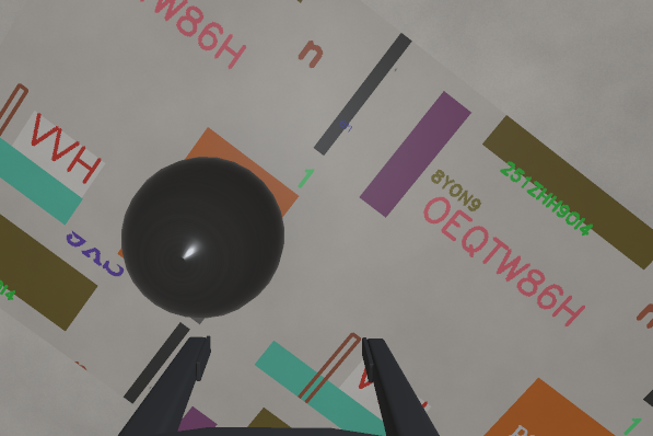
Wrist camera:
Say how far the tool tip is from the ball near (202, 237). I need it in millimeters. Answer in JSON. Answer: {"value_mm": 56}
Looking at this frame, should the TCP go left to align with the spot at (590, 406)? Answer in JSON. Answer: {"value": false}
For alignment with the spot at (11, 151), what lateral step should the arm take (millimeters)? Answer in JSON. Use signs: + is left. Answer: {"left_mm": 156}
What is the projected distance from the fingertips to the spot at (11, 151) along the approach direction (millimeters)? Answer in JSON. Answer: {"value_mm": 117}
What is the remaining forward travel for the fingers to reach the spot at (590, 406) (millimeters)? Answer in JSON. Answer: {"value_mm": 95}
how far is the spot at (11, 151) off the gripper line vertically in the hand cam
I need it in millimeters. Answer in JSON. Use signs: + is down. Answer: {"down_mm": -50}
